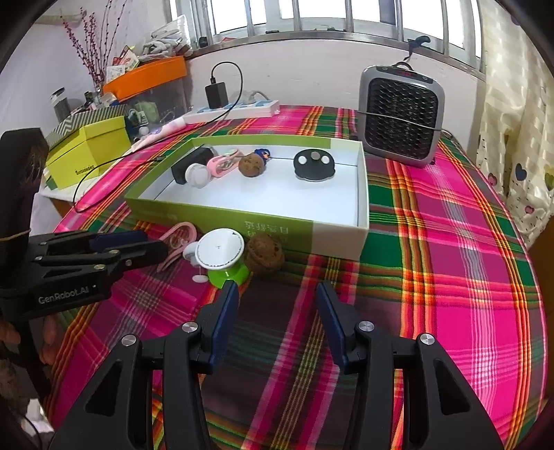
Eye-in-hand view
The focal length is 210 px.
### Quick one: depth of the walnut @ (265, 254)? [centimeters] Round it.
14

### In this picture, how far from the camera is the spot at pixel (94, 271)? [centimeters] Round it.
8

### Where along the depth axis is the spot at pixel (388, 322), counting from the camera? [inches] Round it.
5

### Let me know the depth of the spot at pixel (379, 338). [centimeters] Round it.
7

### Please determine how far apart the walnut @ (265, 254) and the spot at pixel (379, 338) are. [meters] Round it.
0.09

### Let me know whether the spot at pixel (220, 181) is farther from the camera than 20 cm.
yep

